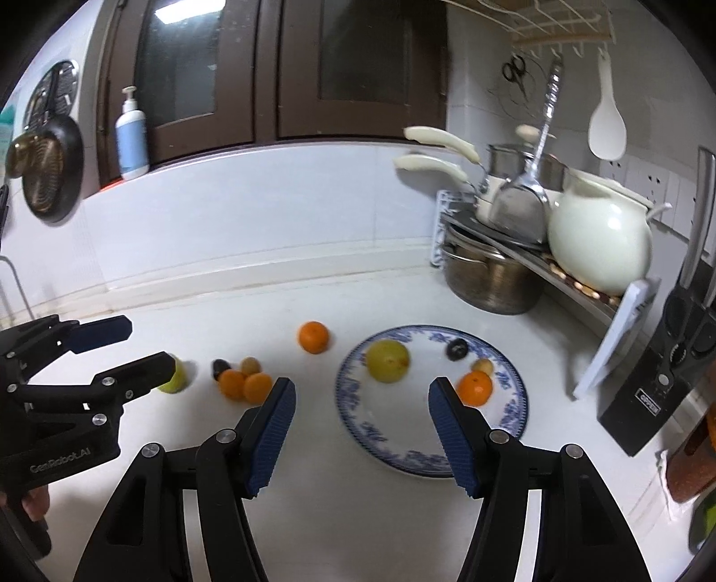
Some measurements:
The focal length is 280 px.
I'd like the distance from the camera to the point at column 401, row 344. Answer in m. 0.289 m
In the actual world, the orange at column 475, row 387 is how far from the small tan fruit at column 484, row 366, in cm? 4.8 cm
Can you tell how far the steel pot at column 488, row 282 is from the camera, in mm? 408 mm
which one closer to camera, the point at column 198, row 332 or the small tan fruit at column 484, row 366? The small tan fruit at column 484, row 366
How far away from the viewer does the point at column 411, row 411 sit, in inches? 10.5 in
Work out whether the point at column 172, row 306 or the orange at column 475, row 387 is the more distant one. The point at column 172, row 306
